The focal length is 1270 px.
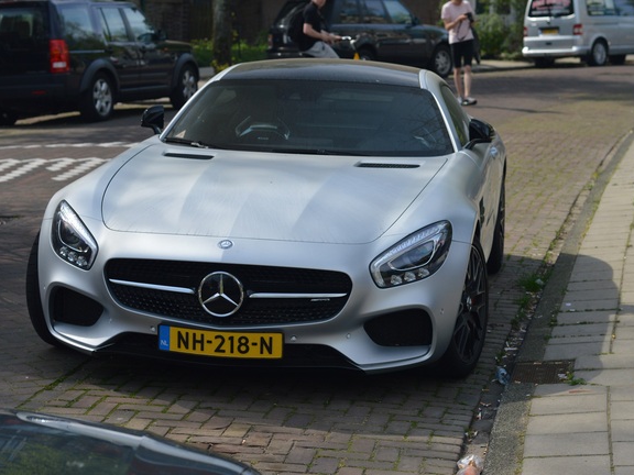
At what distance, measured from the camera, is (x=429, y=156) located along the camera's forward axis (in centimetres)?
692

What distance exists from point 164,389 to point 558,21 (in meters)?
26.4

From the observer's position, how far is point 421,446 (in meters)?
5.22

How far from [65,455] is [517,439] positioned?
2.97 meters

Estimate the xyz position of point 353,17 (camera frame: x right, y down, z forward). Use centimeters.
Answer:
(74, -442, 2548)

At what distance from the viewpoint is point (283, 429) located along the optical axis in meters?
5.40

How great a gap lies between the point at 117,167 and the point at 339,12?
19.2m

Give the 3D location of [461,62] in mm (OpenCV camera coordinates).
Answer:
(2301, -2792, 20200)

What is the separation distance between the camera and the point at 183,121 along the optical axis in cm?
734

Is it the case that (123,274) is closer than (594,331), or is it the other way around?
(123,274)

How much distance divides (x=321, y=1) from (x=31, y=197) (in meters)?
6.67

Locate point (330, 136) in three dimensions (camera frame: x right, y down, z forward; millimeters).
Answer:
(76, -556, 7015)

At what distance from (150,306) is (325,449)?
3.73ft

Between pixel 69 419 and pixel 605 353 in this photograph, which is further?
pixel 605 353

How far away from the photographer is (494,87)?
2425cm

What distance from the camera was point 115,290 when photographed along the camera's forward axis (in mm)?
5805

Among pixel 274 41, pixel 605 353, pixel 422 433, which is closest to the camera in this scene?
pixel 422 433

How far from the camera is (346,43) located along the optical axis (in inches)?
942

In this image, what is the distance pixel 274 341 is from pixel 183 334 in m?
0.41

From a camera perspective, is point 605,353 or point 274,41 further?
point 274,41

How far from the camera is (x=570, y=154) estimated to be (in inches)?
578

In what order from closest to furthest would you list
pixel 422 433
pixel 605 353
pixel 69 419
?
pixel 69 419
pixel 422 433
pixel 605 353

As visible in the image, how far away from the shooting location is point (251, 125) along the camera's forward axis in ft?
23.5
